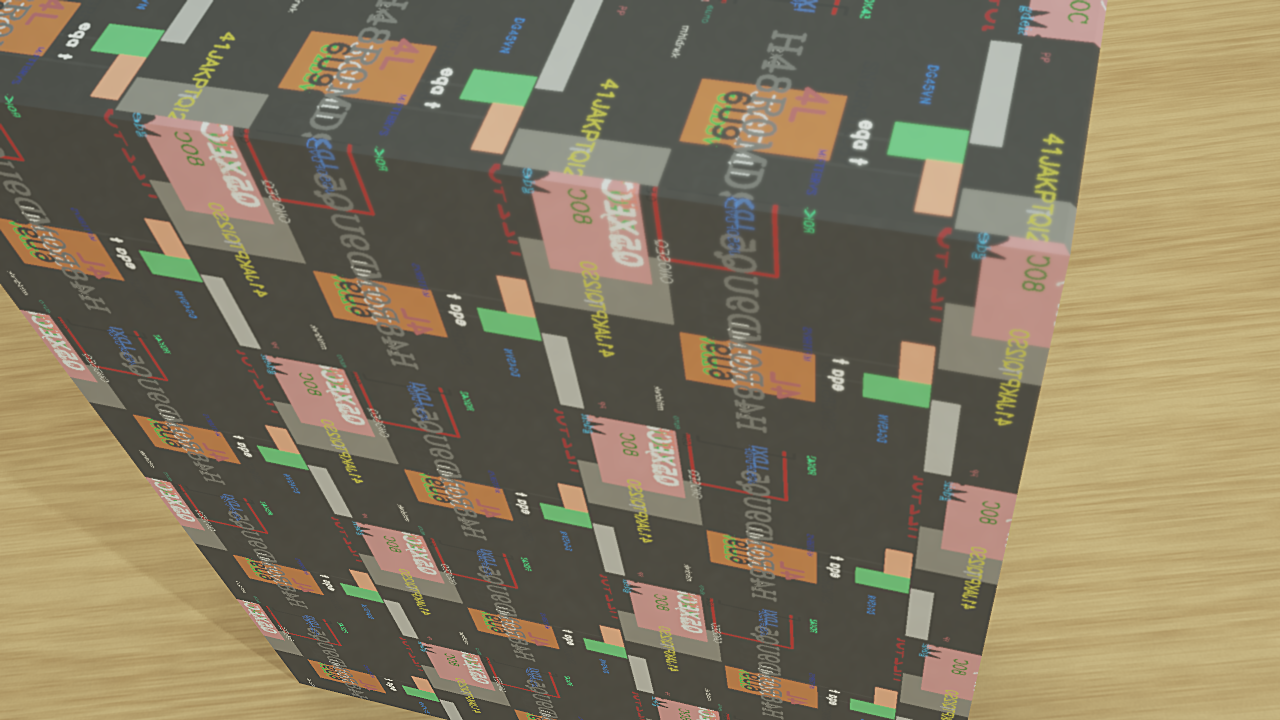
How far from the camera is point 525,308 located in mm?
186

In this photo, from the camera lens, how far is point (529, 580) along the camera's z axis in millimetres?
258

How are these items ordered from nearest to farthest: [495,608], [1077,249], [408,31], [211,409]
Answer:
1. [408,31]
2. [211,409]
3. [495,608]
4. [1077,249]

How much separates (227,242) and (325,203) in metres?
0.022

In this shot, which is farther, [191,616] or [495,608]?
[191,616]

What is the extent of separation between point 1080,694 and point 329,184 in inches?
9.05

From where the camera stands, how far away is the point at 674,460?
20.7 centimetres

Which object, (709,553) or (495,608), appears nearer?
(709,553)

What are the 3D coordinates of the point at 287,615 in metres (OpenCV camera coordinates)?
(-0.078, 0.056, 0.310)

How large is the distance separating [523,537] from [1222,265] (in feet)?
0.803

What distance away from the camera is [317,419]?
0.751ft

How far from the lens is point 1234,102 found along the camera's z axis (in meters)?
0.430

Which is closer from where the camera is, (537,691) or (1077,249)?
(537,691)

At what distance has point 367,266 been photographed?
0.617 ft

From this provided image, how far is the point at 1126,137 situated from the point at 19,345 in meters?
0.340

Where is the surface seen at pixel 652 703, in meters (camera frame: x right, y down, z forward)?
(0.003, 0.071, 0.291)

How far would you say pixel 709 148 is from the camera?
162 millimetres

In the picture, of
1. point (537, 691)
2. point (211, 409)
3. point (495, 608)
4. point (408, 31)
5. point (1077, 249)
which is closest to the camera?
point (408, 31)

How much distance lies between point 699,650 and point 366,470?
71 mm

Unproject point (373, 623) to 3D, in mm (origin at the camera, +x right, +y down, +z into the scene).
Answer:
(-57, 56, 299)

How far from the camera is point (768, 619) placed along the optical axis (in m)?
0.242

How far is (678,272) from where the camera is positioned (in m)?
0.170
